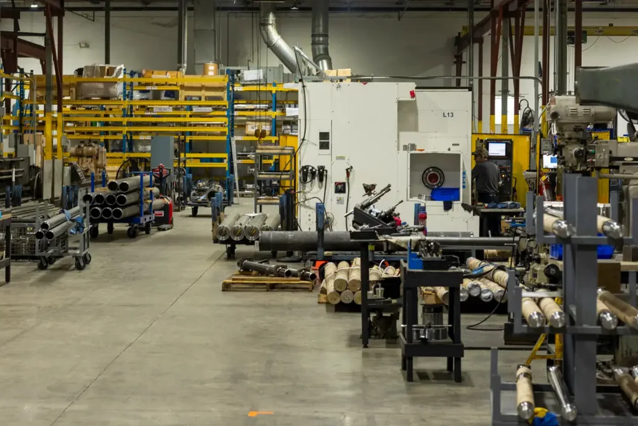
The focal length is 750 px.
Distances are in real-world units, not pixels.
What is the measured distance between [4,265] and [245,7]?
16547 millimetres

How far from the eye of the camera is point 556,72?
1121cm

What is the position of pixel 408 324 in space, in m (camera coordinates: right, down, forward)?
(0.58, 0.71, 4.85)

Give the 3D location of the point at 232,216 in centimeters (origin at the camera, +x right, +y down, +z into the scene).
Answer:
(-120, 5, 1039)

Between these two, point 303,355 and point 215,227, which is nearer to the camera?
point 303,355

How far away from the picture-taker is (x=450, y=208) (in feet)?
32.1

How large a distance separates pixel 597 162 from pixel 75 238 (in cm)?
779

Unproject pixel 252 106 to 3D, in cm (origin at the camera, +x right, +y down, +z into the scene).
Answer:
(-181, -291, 2055)

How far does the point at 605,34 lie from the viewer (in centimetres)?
2034

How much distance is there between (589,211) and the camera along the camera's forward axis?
3.12 m

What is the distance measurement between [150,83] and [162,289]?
42.0ft

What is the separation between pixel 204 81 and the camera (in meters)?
18.8

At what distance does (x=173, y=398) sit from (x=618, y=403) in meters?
2.47

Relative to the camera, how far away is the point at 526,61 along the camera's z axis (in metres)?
23.0

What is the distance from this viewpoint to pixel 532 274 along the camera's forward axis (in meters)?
5.79

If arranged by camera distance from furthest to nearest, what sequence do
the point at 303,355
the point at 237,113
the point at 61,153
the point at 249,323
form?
the point at 237,113 > the point at 61,153 > the point at 249,323 > the point at 303,355

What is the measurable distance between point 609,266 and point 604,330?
1.55 meters

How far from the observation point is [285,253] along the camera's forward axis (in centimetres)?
1052

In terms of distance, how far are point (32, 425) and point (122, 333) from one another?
82.5 inches

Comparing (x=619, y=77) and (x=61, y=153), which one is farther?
(x=61, y=153)

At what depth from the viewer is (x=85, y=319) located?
659 cm

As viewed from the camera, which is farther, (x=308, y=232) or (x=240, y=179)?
(x=240, y=179)

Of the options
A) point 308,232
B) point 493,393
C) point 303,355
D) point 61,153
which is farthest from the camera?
point 61,153
